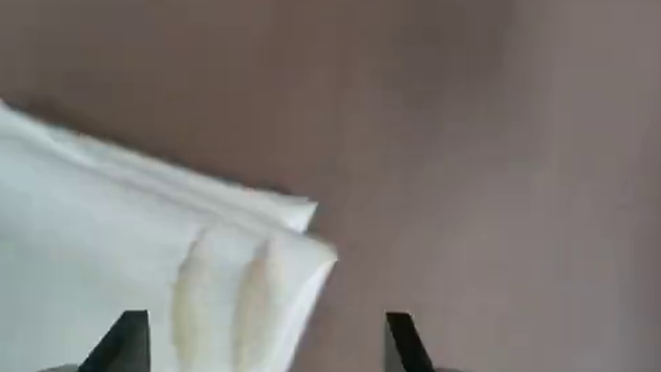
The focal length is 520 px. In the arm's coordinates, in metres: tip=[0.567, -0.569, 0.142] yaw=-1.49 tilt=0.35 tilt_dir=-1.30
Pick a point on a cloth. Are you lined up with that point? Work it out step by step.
Cloth: pixel (24, 230)
Going straight down, the gripper lands at: (207, 246)
Error right in the image: about -0.086 m
Error up in the image: about 0.011 m
Image right, in the arm's axes = (cos(yaw), sin(yaw)) = (cos(-1.49), sin(-1.49)) = (0.081, -0.997)
Image up, in the arm's axes = (-sin(yaw), cos(yaw)) = (0.997, 0.081)
Move = error right * image right + error up * image up = -0.086 * (0.081, -0.997) + 0.011 * (0.997, 0.081) = (0.004, 0.087) m
Target = tip + move = (0.567, -0.569) + (0.004, 0.087) = (0.571, -0.482) m
Distance to move = sqrt(0.004^2 + 0.087^2) = 0.087 m
Lined up (within 0.02 m)? 0.087 >= 0.02, so no
